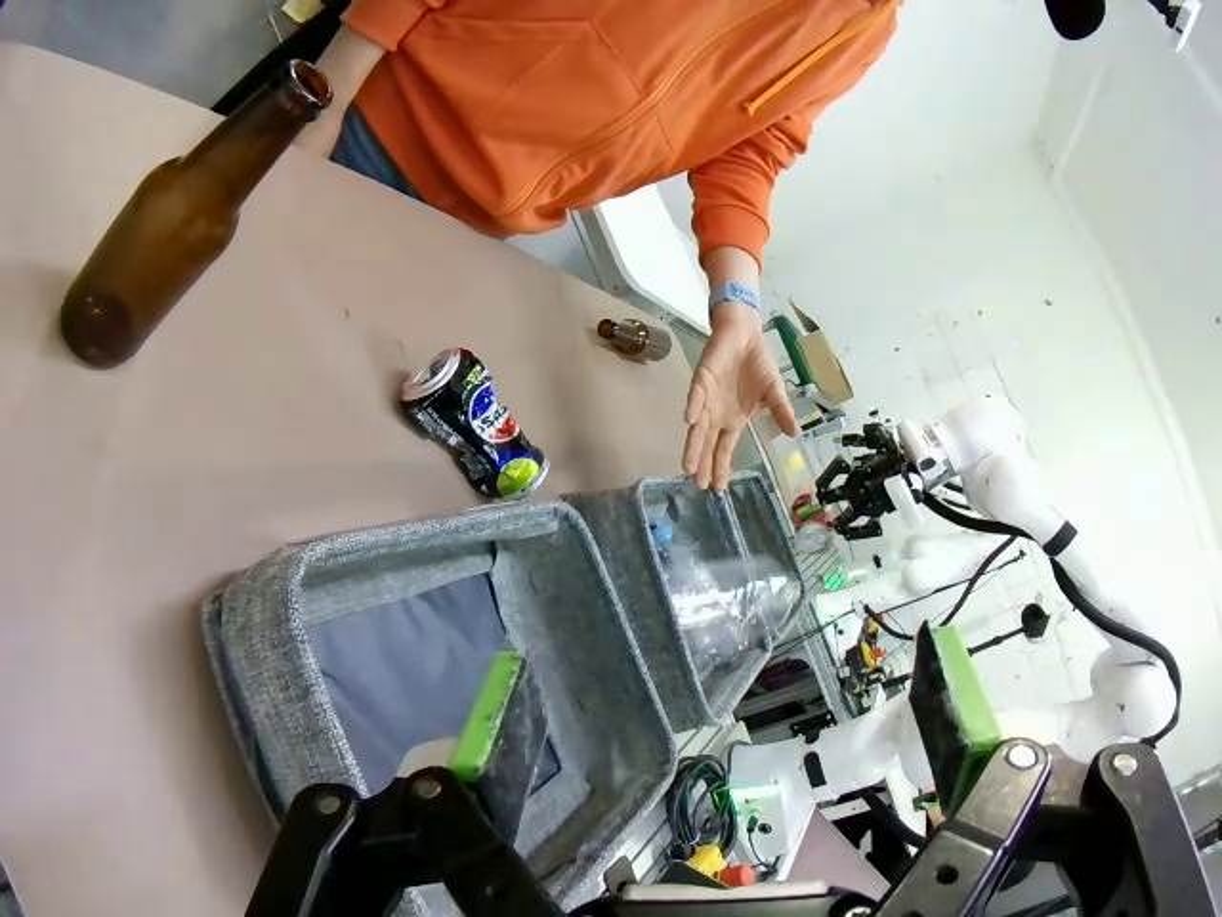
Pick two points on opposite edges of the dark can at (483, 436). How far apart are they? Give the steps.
Real span ≈ 12.8 cm
Edges: (426, 369), (530, 492)
Apparent span = sqrt((530 - 426)^2 + (492 - 369)^2) = 161 px
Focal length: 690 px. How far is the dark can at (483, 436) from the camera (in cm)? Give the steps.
Distance = focal length * real span / apparent span = 690 * 12.8 / 161 = 54.9 cm
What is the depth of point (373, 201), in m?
0.582
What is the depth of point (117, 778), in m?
0.227
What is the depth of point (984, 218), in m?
3.281
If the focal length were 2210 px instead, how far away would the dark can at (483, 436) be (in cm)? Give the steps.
Distance = focal length * real span / apparent span = 2210 * 12.8 / 161 = 175.7 cm
